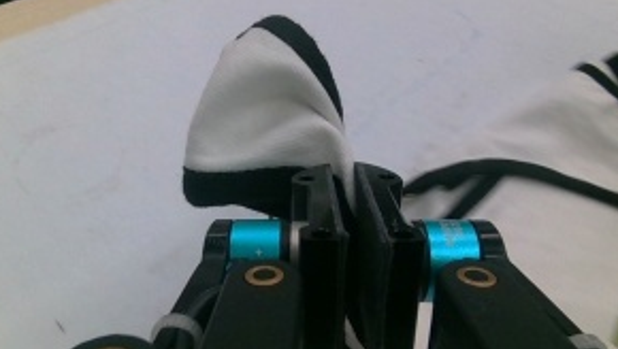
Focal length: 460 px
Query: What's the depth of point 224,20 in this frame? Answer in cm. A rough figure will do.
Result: 32 cm
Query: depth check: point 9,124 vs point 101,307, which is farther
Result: Point 9,124
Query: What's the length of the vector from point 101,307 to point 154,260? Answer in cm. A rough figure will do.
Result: 3 cm
